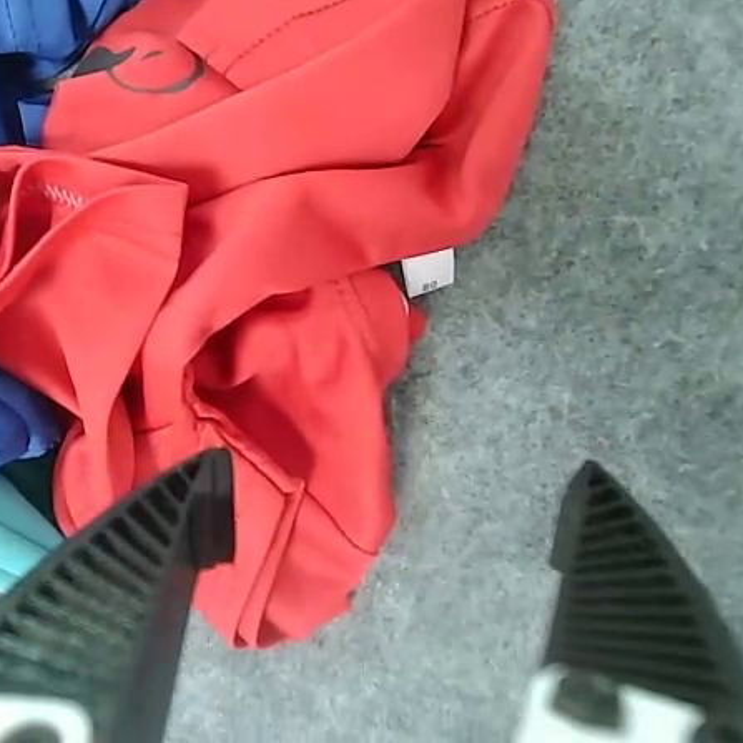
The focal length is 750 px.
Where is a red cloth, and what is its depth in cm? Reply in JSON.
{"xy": [300, 123], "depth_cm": 18.8}
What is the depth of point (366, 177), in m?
0.196
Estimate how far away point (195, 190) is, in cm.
19.5
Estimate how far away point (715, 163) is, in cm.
22.8
